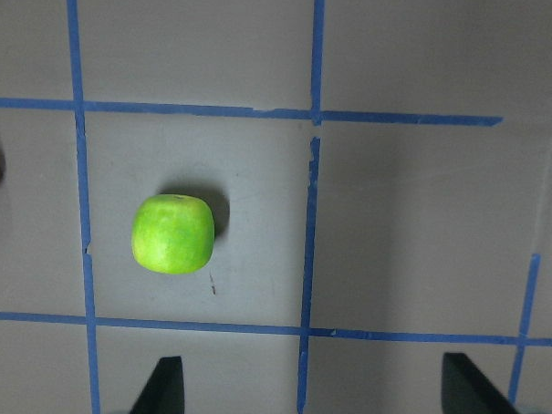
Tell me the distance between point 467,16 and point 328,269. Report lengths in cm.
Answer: Roughly 28.3 cm
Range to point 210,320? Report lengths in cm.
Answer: Roughly 47.5 cm
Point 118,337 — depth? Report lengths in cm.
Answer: Roughly 48.3 cm
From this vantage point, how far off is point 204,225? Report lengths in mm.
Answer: Roughly 400 mm
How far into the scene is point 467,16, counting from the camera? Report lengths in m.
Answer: Roughly 0.400 m
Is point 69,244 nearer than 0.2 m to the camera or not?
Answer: No
